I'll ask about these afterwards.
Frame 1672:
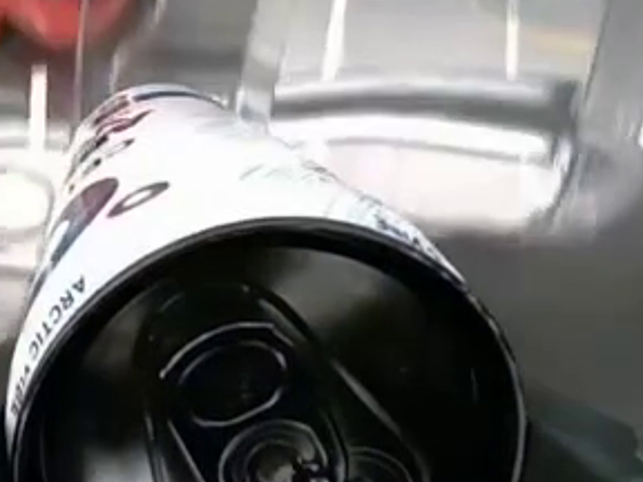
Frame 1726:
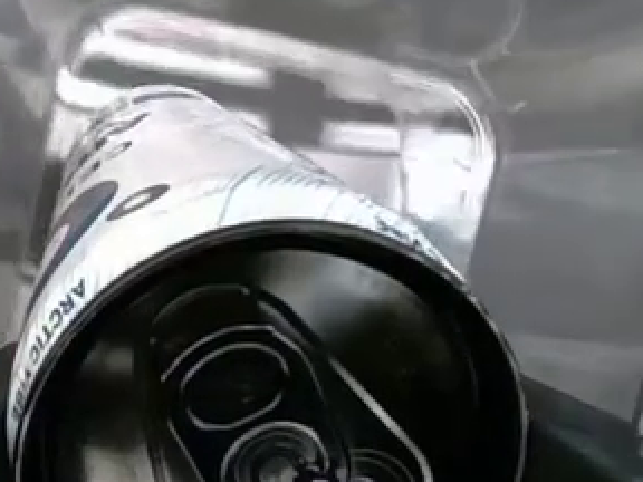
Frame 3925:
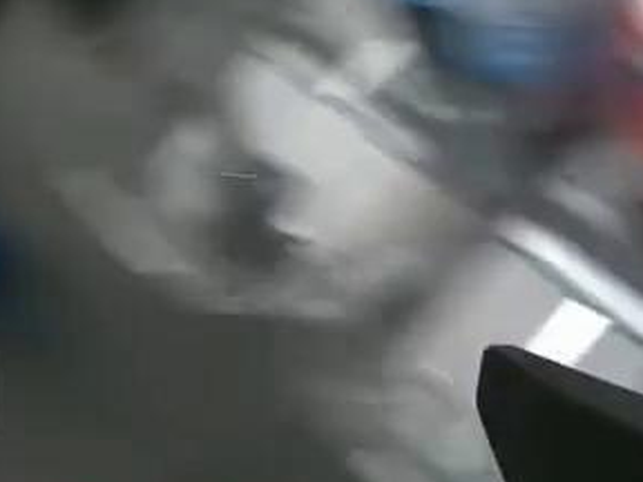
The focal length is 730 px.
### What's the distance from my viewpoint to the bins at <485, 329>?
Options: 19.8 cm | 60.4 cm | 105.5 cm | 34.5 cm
34.5 cm

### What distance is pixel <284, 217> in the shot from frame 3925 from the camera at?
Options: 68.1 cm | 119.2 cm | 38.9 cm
38.9 cm

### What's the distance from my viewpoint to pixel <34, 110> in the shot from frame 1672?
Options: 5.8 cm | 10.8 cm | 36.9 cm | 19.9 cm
36.9 cm

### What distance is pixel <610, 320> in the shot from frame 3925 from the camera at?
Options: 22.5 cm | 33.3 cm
33.3 cm

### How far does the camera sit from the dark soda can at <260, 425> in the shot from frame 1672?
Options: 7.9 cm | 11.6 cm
7.9 cm

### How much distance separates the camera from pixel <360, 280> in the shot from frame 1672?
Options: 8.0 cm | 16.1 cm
8.0 cm

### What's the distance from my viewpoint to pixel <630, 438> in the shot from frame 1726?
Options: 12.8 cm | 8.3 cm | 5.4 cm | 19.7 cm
8.3 cm

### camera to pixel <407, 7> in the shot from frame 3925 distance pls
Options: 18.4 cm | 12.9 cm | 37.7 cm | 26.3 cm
37.7 cm

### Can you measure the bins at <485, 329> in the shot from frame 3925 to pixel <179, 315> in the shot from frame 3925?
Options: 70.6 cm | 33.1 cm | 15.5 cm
15.5 cm

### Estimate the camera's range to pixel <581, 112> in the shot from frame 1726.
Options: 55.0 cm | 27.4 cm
27.4 cm

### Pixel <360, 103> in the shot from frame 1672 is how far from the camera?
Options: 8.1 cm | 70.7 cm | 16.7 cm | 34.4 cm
34.4 cm

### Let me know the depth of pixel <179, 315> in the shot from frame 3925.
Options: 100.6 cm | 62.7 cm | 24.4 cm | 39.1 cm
39.1 cm

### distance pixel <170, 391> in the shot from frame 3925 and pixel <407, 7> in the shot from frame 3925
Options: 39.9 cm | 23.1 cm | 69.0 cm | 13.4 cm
23.1 cm

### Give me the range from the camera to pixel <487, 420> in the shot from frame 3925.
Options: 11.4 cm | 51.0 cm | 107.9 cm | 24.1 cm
11.4 cm

